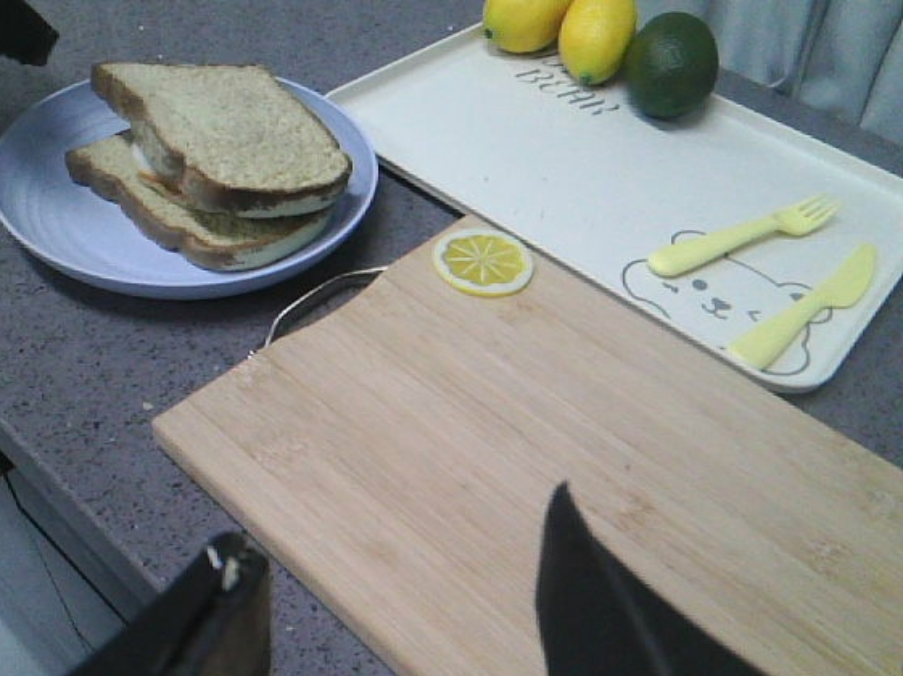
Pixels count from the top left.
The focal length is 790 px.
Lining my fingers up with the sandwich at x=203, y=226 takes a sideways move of 107 millimeters to the left.
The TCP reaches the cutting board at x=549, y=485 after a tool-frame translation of 71 millimeters to the right, 105 millimeters down and 220 millimeters forward.
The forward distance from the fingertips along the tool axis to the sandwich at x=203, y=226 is 348 millimeters.
